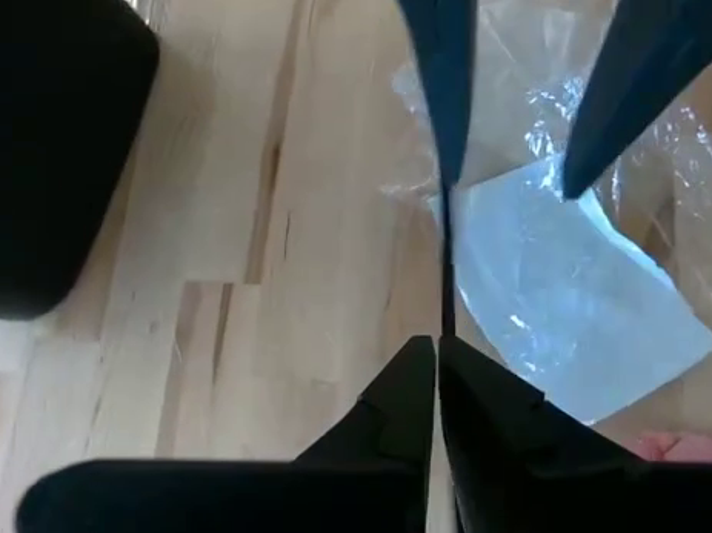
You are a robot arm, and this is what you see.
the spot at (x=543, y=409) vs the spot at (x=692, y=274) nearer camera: The spot at (x=543, y=409)
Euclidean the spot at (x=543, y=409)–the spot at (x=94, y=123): 0.27 metres
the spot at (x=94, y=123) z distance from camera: 0.26 metres
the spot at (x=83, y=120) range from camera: 0.26 metres
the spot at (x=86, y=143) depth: 0.26 metres
